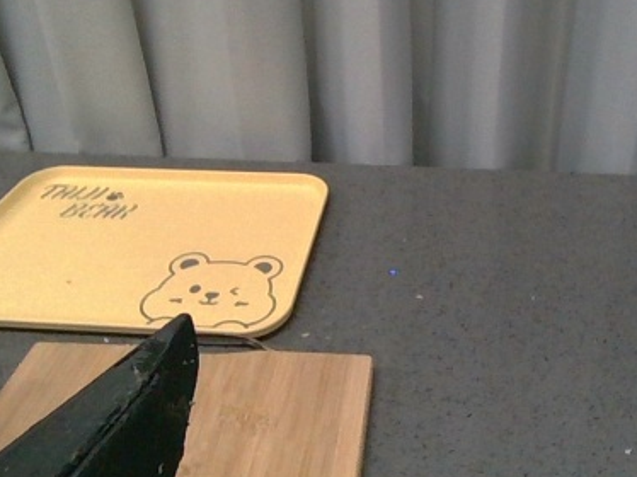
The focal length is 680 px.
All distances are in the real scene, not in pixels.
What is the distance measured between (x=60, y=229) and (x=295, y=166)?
0.238 meters

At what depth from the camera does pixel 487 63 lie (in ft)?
2.135

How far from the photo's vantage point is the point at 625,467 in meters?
0.400

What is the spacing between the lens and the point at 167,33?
0.693 m

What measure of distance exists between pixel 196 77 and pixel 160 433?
2.153 feet

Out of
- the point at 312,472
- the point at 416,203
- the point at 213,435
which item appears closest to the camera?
the point at 312,472

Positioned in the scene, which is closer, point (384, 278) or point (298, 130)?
point (384, 278)

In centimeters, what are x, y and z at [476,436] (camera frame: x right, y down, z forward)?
(10.0, 12.5, 43.1)

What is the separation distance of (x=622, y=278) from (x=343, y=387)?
25.9 centimetres

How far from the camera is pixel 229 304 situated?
1.809 ft

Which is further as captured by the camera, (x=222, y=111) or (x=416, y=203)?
(x=222, y=111)

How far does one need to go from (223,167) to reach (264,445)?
381 millimetres

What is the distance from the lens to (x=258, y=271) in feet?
1.917

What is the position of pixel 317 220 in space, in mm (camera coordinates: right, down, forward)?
(0, -17, 632)

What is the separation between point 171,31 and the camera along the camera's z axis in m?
0.691

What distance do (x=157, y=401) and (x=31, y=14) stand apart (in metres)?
0.709

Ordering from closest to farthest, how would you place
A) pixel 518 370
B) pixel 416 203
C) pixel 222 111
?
pixel 518 370 < pixel 416 203 < pixel 222 111

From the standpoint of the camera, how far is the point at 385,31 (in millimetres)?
644

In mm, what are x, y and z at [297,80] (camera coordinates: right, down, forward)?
(-21, -163, 699)

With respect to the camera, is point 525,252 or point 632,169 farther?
point 632,169

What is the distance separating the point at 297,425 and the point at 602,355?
0.222 metres

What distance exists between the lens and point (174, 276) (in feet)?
1.930

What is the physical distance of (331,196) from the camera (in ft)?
2.265
